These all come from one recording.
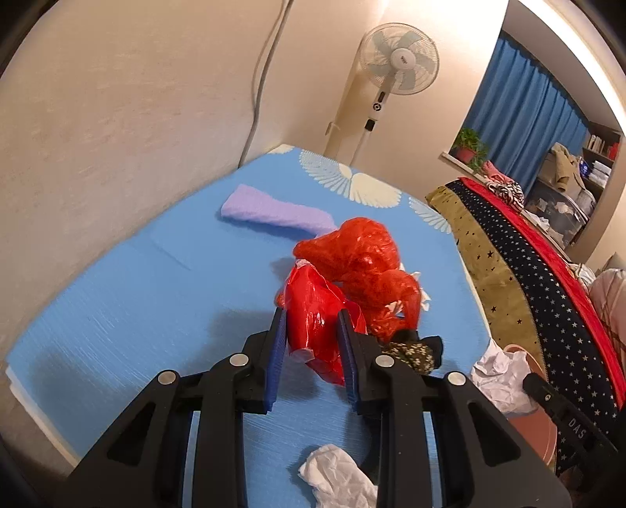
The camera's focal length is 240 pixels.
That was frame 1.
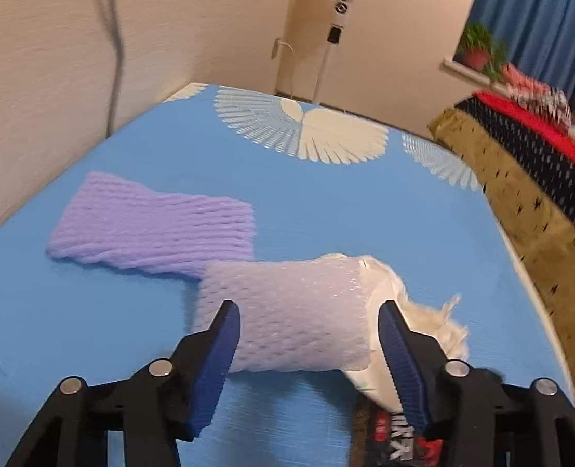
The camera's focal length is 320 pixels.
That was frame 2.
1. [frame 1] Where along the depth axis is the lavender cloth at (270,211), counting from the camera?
303 millimeters
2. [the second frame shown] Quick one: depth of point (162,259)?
192 millimeters
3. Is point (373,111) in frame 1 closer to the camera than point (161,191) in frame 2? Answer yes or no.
no
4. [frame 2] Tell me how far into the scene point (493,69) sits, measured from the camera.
1399 millimeters
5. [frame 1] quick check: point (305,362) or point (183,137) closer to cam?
point (305,362)
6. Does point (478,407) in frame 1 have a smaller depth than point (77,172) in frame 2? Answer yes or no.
yes
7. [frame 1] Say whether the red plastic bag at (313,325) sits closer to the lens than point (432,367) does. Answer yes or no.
yes
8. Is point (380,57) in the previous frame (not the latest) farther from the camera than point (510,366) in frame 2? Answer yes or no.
yes
